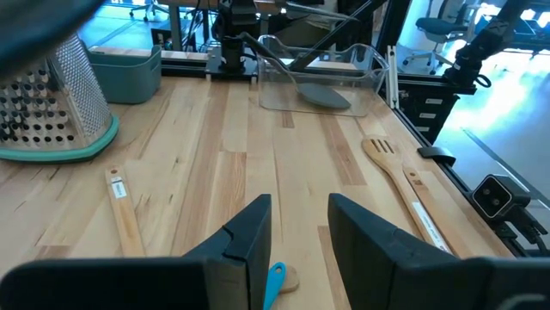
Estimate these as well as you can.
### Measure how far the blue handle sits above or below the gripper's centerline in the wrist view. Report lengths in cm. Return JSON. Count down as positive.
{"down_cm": 13.4}

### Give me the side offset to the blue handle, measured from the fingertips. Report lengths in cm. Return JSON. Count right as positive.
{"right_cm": -0.9}

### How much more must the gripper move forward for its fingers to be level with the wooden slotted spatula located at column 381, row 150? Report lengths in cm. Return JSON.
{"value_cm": 35.1}

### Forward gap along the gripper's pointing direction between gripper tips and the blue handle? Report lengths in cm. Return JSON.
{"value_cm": 11.2}

